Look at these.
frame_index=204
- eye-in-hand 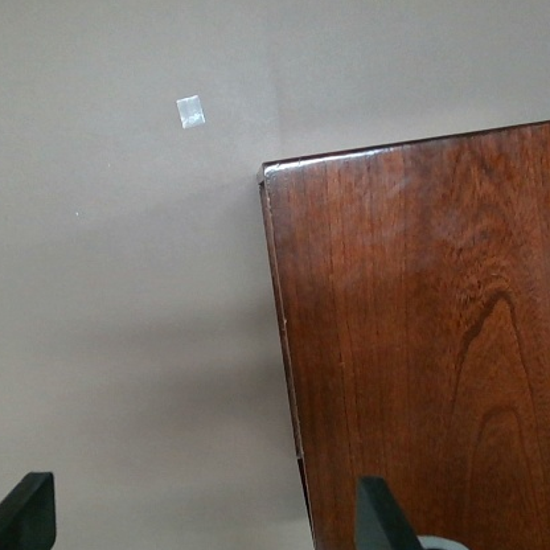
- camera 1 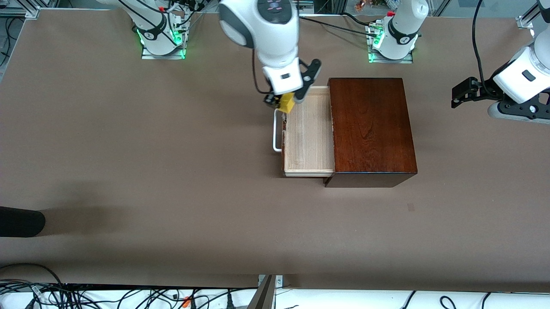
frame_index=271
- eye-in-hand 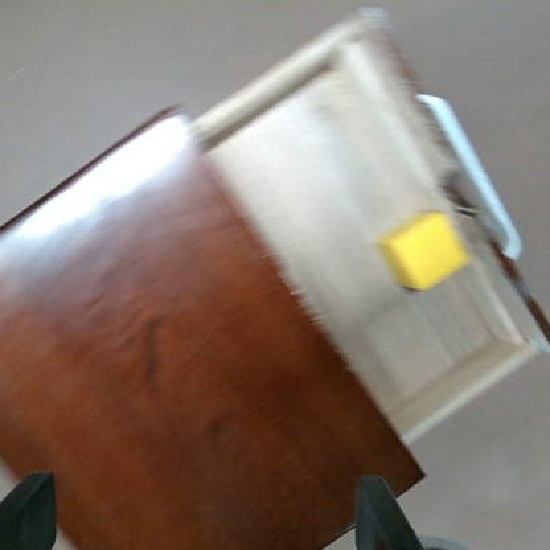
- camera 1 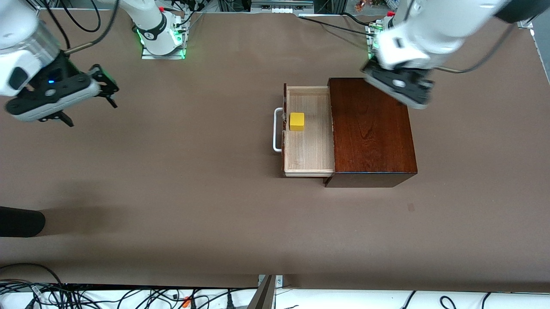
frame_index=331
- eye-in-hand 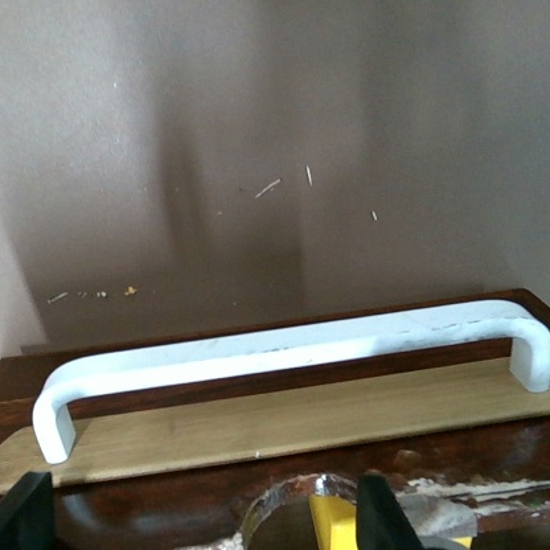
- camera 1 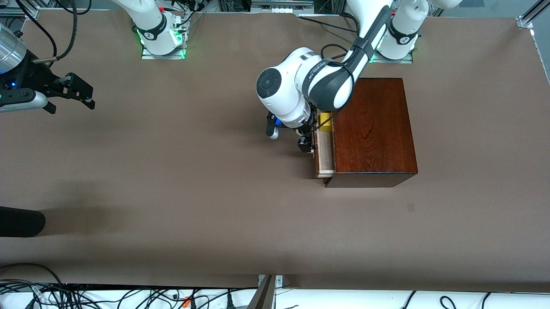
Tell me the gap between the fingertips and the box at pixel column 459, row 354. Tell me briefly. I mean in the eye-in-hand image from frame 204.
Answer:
Close to 27.3 centimeters.
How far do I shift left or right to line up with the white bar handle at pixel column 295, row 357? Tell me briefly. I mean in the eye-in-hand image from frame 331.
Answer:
Estimate: 2.8 centimeters to the right.
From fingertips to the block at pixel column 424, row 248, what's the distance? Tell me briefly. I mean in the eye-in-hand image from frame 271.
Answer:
My estimate: 33.8 centimeters.
